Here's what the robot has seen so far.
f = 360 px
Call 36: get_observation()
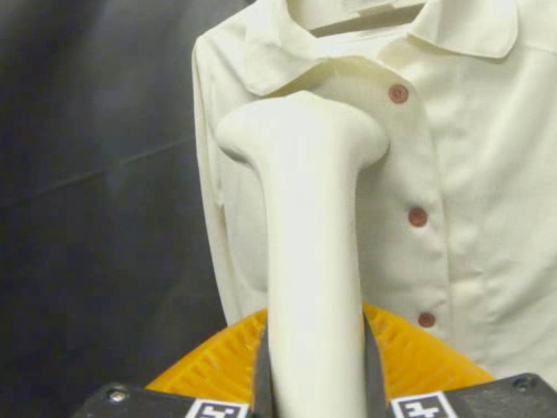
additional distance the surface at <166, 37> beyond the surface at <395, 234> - 10.2 inches
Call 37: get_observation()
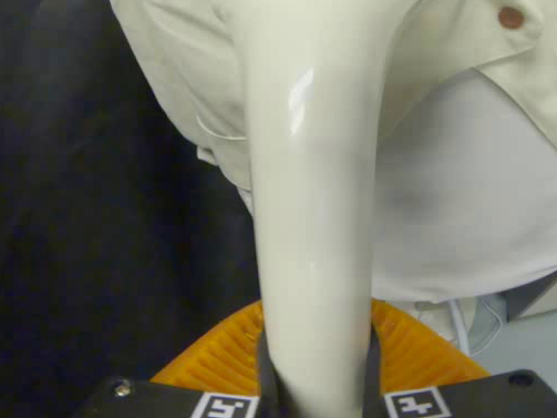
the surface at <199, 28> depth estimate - 7.7 inches
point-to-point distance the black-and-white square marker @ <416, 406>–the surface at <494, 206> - 9.5 inches
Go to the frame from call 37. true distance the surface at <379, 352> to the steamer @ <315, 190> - 2.4 inches
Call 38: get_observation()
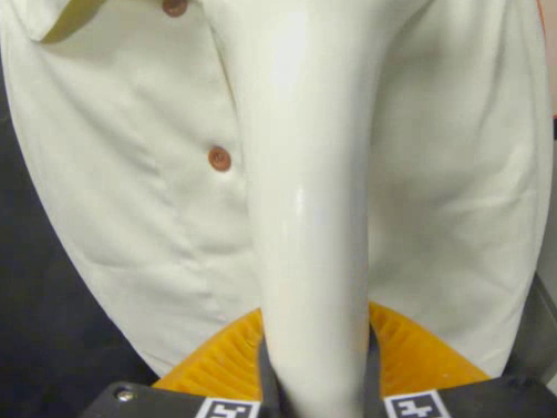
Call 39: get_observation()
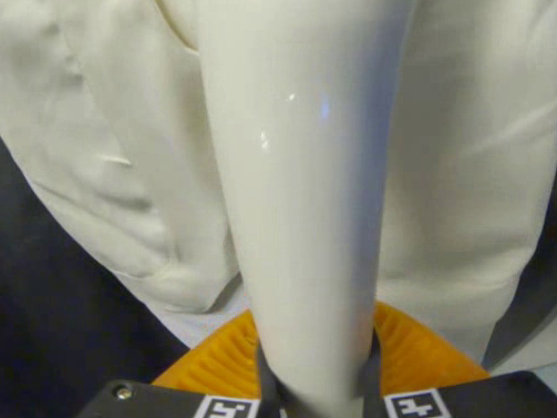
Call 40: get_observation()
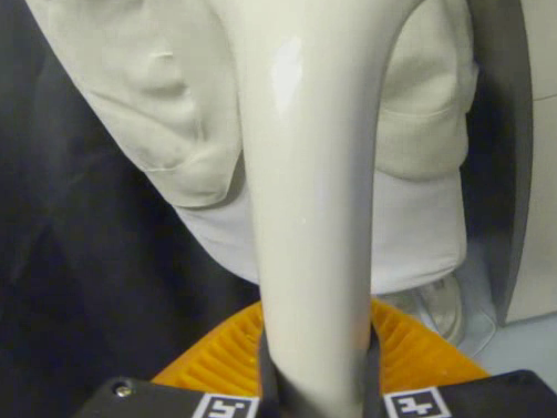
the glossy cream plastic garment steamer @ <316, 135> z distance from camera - 3.4 inches
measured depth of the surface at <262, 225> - 3.9 inches
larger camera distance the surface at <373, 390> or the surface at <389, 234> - the surface at <389, 234>
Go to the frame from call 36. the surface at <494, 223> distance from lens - 8.8 inches
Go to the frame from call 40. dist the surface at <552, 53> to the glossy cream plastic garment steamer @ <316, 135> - 8.4 inches
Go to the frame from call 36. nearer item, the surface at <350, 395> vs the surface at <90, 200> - the surface at <350, 395>
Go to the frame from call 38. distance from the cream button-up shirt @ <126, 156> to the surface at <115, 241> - 3.0 inches
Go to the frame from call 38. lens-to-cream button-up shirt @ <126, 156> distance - 8.5 inches
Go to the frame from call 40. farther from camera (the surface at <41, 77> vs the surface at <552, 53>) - the surface at <41, 77>
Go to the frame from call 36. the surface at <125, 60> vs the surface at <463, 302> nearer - the surface at <463, 302>
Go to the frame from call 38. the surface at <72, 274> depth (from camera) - 16.9 inches
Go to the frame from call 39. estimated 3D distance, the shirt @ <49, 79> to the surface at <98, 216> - 4.6 inches
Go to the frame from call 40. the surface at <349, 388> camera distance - 4.0 inches
